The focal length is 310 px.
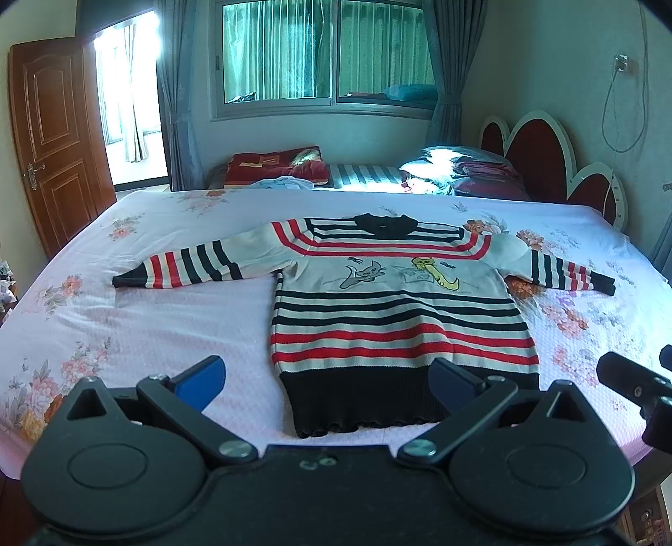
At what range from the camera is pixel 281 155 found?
1940mm

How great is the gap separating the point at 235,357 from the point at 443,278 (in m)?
0.398

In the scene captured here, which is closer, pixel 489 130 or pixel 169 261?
pixel 169 261

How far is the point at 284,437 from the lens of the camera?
1.058 feet

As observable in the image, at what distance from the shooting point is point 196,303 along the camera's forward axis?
0.493m

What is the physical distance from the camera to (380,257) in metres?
0.623

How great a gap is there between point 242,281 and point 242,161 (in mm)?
1586

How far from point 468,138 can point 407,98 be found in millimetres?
566

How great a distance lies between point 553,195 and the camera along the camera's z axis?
129.3 cm

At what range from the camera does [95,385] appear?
76 mm

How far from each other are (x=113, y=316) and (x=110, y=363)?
109 mm

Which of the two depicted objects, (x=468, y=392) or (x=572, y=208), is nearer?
(x=468, y=392)

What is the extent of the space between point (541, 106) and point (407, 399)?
6.361 feet

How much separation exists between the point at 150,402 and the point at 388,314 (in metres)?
0.433

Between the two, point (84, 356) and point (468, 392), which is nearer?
point (468, 392)

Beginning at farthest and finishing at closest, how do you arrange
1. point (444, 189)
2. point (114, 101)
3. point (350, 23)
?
point (114, 101), point (350, 23), point (444, 189)

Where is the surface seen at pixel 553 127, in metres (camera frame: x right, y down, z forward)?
(1.204, -0.850, 1.174)

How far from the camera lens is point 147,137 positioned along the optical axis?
10.017 ft

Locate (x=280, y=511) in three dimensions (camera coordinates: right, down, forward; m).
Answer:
(-0.008, 0.039, 0.043)

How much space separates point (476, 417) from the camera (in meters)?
0.071

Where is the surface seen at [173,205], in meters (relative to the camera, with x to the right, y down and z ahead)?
(-0.447, -0.234, 0.802)

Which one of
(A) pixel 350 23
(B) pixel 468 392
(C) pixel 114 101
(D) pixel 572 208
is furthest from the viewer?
(C) pixel 114 101

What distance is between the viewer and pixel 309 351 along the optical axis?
0.420m
